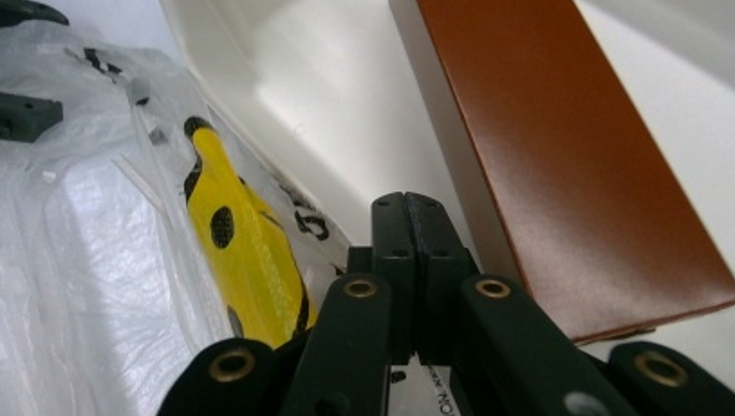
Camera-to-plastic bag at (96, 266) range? ~169 millimetres
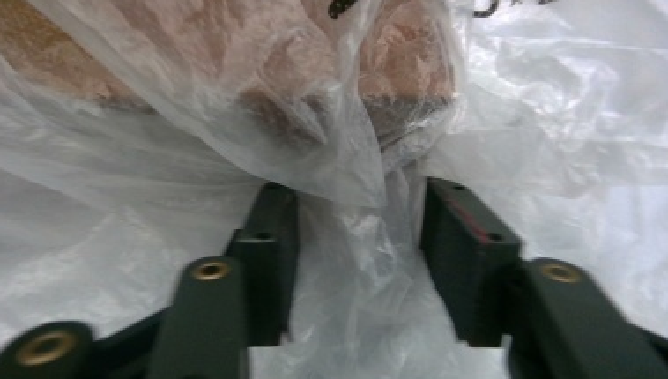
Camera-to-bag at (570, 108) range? ~141 millimetres
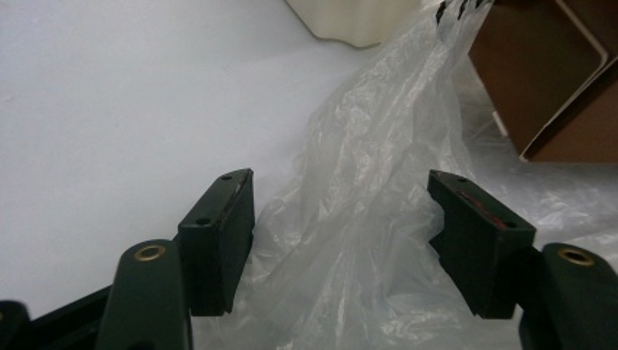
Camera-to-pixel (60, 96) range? ~135 millimetres
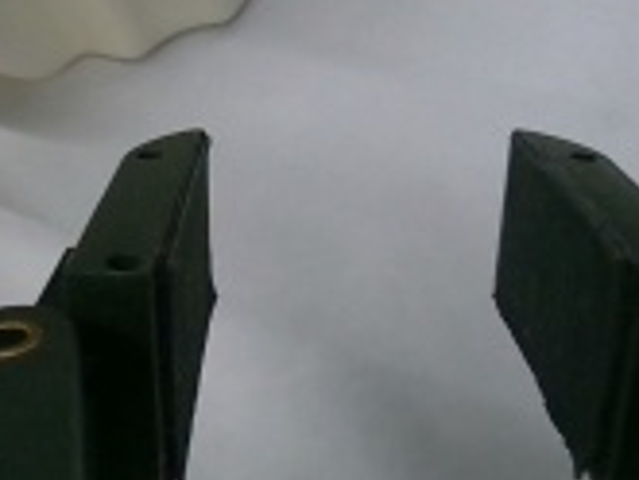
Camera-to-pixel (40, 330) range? ~73 millimetres
